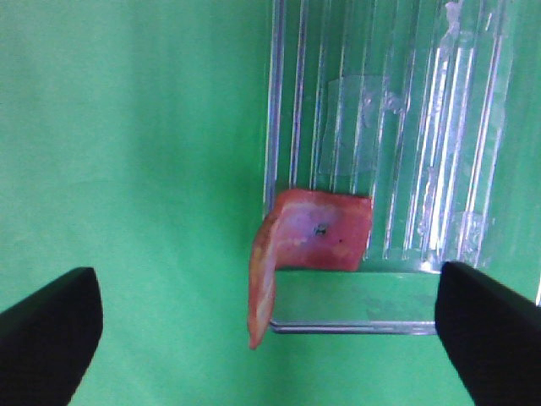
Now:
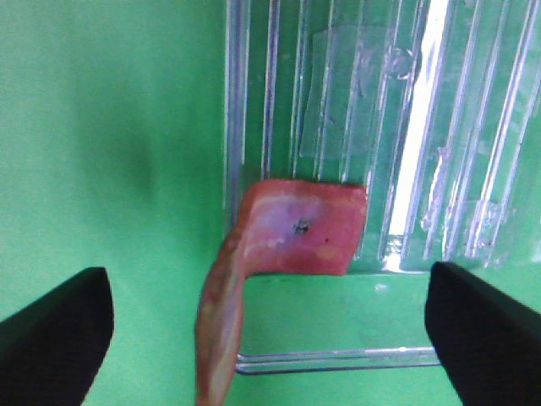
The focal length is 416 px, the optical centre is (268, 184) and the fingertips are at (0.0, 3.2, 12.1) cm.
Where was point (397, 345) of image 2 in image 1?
[396, 319]
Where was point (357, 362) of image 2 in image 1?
[364, 329]
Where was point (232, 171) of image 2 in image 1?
[267, 184]
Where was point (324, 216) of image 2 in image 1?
[338, 221]
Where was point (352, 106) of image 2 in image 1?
[359, 134]
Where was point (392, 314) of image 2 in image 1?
[393, 299]
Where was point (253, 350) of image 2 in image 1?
[282, 318]
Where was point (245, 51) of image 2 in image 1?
[279, 93]
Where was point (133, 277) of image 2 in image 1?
[188, 269]
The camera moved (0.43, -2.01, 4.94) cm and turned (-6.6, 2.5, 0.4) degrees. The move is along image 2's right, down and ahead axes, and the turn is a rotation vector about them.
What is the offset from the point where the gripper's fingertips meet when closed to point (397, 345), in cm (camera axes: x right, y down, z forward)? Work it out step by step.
In image 1: (396, 319)
Lens distortion: small
Corrected for the turn = (396, 319) rotated by (6.6, -2.5, -0.4) degrees = (374, 266)
Parallax in y = 266 - 345 = -79 px
Pixels from centre = 266 - 184 = 82 px
Depth = (focal length × move down - pixels from centre × move ahead) / parallax = (416 × (-2.01) - 82 × 4.94) / (-79) = (-836.16 - 405.08) / (-79) = -1241.24 / (-79) = 15.7 cm
Right of the camera = (x - centre x) × depth / focal length = (397 - 268) × 15.7 / 416 = 4.9 cm
Down from the camera = (y - centre y) × depth / focal length = (345 - 184) × 15.7 / 416 = 6.1 cm
Offset = (right, down, depth) - fingertips = (4.9, 6.1, 15.7) - (0.0, 3.2, 12.1) = (4.9, 2.9, 3.6) cm
Would the fingertips close on that exact spot? no
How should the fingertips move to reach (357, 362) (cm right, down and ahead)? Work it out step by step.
In image 1: (364, 329)
Lens distortion: small
Corrected for the turn = (364, 329) rotated by (6.6, -2.5, -0.4) degrees = (343, 276)
Parallax in y = 276 - 362 = -86 px
Pixels from centre = 276 - 184 = 92 px
Depth = (focal length × move down - pixels from centre × move ahead) / parallax = (416 × (-2.01) - 92 × 4.94) / (-86) = (-836.16 - 454.48) / (-86) = -1290.64 / (-86) = 15.0 cm
Right of the camera ≈ 3.1 cm
Down from the camera ≈ 6.3 cm
Offset = (right, down, depth) - fingertips = (3.1, 6.3, 15.0) - (0.0, 3.2, 12.1) = (3.1, 3.1, 2.9) cm
Would the fingertips close on that exact spot? no
